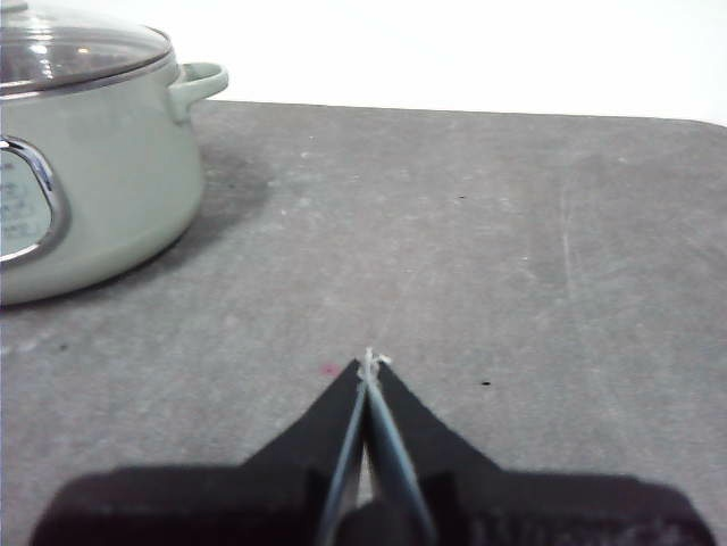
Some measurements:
wrist cam up-down from the gripper axis to the pot at 102,181: up: 1.1 cm
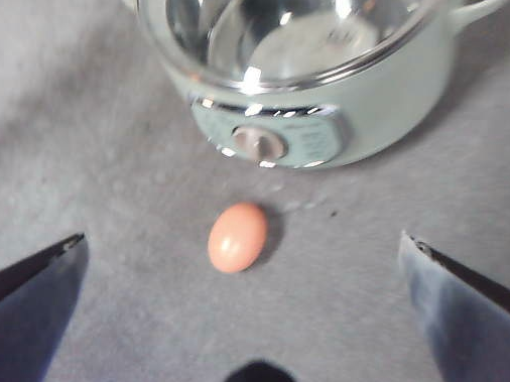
wrist cam up-down from the gripper axis to the pot at 302,33: up: 2.5 cm
